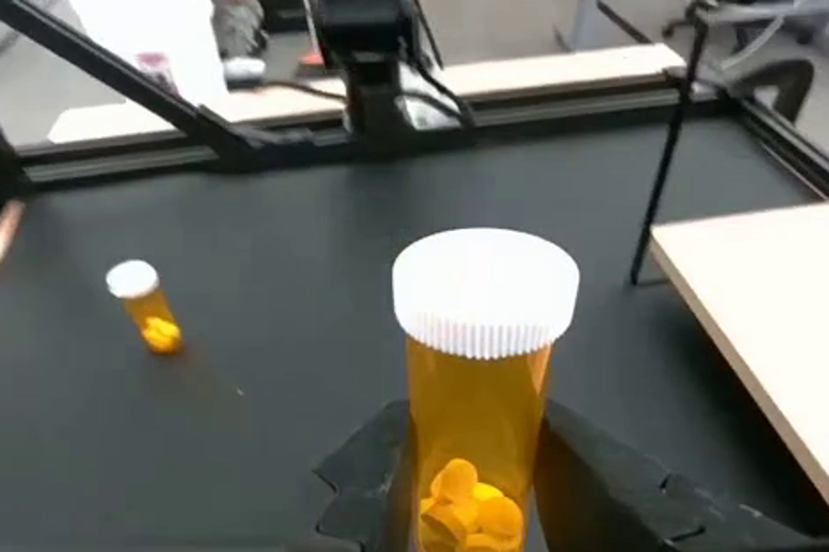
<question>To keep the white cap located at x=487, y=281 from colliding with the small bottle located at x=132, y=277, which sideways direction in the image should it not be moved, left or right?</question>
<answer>left</answer>
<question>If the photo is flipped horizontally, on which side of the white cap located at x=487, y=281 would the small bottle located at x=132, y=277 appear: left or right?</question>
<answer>right</answer>
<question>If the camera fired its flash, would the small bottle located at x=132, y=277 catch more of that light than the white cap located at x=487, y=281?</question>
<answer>no</answer>
